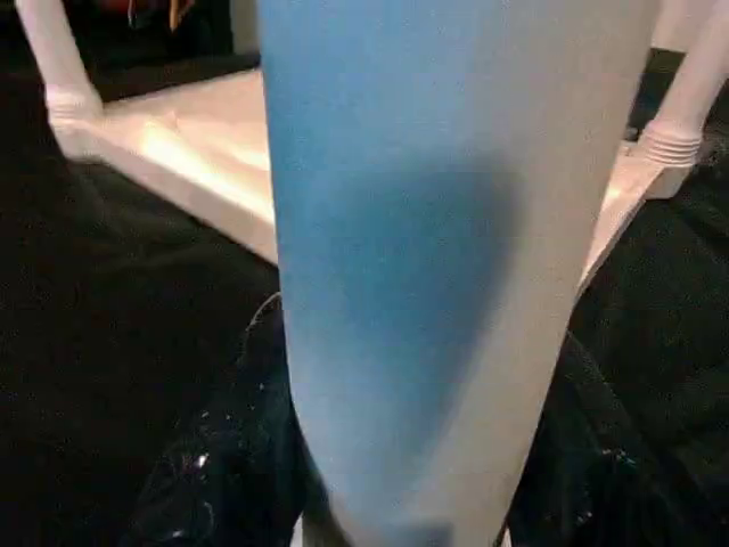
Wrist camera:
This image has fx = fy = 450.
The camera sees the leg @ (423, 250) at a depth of 0.051 m.
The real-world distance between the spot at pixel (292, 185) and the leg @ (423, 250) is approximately 0.019 m.
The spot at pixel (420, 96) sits 0.044 m from the camera.
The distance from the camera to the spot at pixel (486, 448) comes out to 0.067 m.
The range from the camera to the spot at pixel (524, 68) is 0.042 m.
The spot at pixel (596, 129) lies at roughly 0.047 m from the camera.
